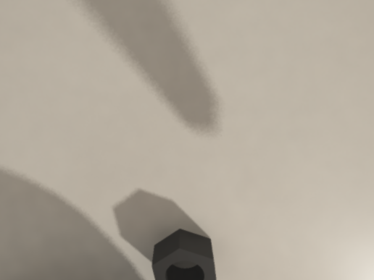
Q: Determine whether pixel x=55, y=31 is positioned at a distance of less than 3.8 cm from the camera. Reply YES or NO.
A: NO.
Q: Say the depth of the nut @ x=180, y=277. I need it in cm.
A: From the viewpoint of this photo, the nut @ x=180, y=277 is 11.3 cm away.
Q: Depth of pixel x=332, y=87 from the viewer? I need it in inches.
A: Pixel x=332, y=87 has a depth from the camera of 3.7 in.
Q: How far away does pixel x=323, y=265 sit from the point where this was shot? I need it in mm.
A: The range from the camera to pixel x=323, y=265 is 117 mm.
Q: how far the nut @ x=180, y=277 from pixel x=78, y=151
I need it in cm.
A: The segment joining the nut @ x=180, y=277 and pixel x=78, y=151 has a length of 5.4 cm.
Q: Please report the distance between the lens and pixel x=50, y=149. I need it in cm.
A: In camera coordinates, pixel x=50, y=149 has a depth of 10.1 cm.
